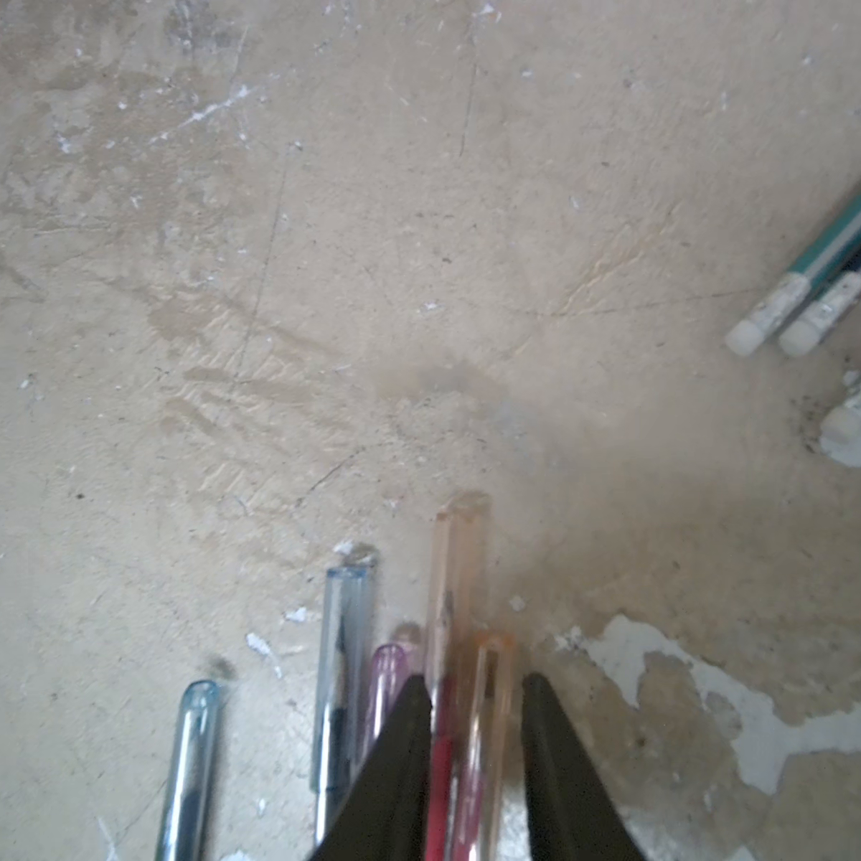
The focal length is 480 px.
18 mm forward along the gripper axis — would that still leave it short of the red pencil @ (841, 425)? yes
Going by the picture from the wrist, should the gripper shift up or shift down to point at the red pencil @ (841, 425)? up
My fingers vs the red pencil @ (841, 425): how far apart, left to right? 81 mm to the right
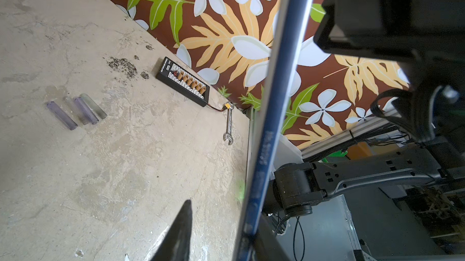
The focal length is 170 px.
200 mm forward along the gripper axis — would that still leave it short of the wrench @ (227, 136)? yes
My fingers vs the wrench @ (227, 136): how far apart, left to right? 25 mm to the right
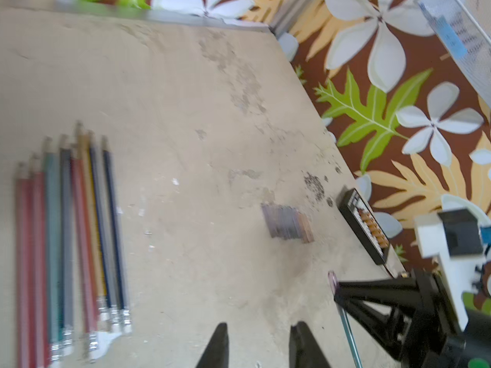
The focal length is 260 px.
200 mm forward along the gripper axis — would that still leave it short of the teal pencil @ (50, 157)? no
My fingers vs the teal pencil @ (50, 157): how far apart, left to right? 197 mm to the left
